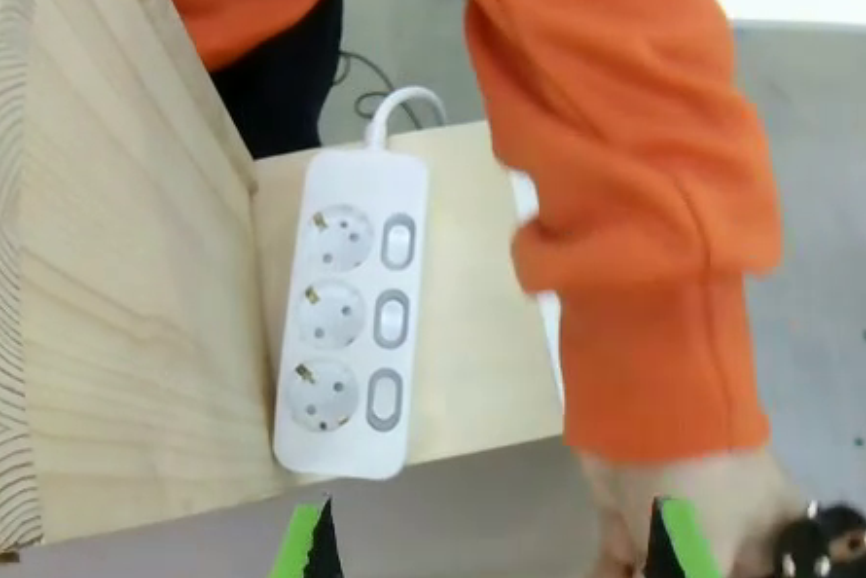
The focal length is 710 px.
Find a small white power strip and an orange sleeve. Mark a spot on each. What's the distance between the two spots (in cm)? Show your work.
Small white power strip: pixel (353, 296), depth ~ 36.6 cm
Orange sleeve: pixel (600, 34), depth ~ 21.1 cm
Difference across the image ~ 12.9 cm
Depth difference = 36.6 - 21.1 = 15.5 cm
Straight-line distance = sqrt(difference across the image**2 + depth difference**2) = sqrt(12.9**2 + 15.5**2) = 20.2 cm
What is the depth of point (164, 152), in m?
0.240
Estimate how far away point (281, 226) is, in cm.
41.0
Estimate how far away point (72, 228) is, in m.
0.153
